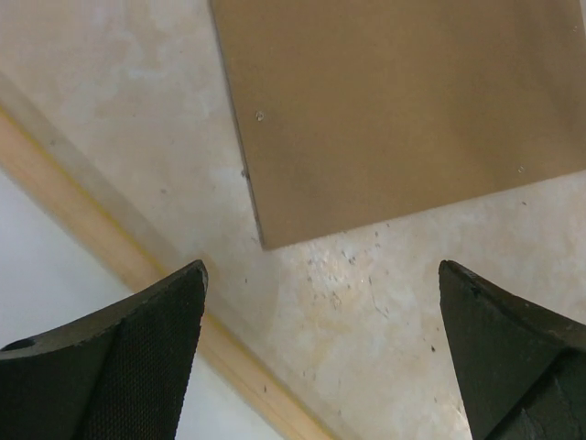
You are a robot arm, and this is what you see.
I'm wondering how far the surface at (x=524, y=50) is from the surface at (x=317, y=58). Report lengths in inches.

around 7.0 in

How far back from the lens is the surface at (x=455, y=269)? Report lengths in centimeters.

around 12.9 cm

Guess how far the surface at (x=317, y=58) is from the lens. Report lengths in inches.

around 9.4 in

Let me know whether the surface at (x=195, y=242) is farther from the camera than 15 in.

no

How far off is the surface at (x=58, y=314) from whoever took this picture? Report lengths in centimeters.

around 19.2 cm

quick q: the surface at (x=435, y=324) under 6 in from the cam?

no

